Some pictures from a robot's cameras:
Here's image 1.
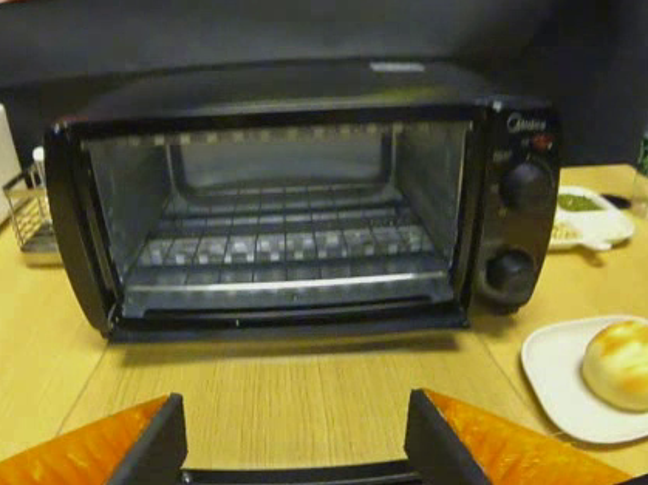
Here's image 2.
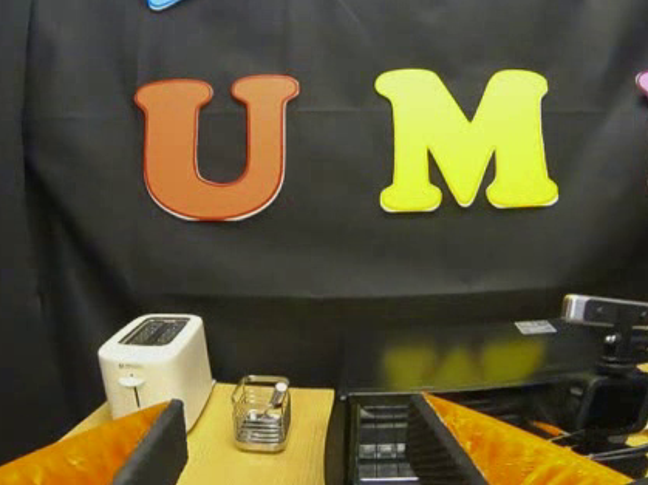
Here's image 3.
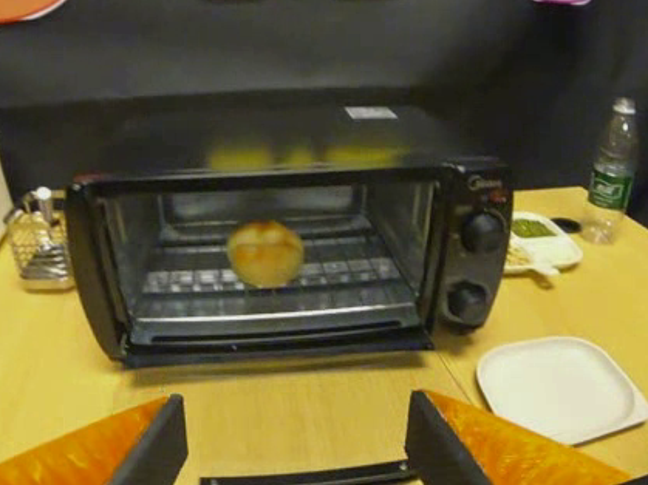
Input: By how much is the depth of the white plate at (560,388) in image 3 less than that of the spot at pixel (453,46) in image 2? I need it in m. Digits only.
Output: 0.450
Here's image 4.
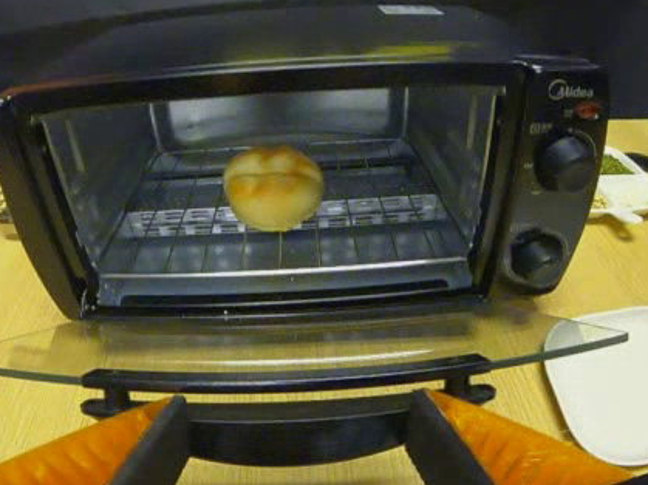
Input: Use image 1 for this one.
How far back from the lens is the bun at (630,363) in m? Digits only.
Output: 0.262
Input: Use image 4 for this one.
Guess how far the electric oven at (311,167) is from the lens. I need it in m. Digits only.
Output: 0.320
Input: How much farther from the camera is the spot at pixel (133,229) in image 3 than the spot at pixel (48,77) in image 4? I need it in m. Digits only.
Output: 0.193
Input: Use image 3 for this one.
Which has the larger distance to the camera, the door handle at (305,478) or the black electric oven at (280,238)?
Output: black electric oven
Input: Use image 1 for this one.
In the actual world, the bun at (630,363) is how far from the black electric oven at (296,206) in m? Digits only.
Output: 0.344
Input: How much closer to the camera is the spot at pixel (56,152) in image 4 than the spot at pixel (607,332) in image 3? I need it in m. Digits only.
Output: 0.193
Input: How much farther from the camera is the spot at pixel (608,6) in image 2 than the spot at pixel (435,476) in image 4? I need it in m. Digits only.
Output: 0.644
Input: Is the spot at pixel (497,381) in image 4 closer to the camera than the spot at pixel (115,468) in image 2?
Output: no
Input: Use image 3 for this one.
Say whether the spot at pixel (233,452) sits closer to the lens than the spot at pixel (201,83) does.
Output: yes
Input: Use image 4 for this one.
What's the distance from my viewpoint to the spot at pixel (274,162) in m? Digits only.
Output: 0.313
